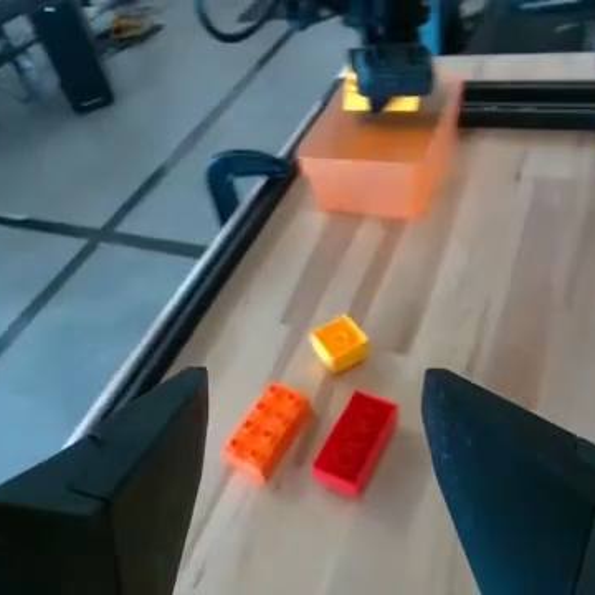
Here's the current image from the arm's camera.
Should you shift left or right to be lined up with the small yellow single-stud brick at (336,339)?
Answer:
right
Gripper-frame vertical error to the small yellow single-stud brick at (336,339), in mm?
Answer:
109 down
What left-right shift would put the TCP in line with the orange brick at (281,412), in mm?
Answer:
7 left
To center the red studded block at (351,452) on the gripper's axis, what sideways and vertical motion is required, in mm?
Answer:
37 right, 151 down
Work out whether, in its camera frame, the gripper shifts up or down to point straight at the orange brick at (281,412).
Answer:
down
